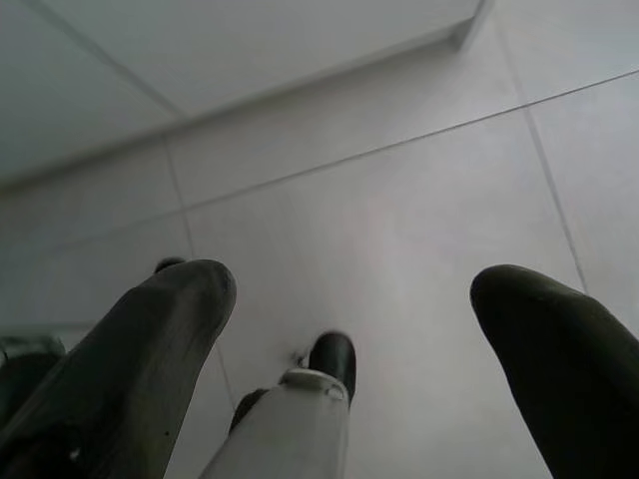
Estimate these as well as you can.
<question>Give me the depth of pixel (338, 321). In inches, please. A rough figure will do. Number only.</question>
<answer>25</answer>
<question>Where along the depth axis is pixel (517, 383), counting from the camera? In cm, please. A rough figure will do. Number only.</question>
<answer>8</answer>
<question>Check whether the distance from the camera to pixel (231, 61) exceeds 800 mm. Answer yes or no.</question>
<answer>No.</answer>
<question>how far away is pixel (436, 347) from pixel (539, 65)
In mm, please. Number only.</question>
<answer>459</answer>
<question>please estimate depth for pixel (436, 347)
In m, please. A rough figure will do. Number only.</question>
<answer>0.63</answer>
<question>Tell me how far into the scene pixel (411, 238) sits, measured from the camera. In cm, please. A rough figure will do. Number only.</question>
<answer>63</answer>
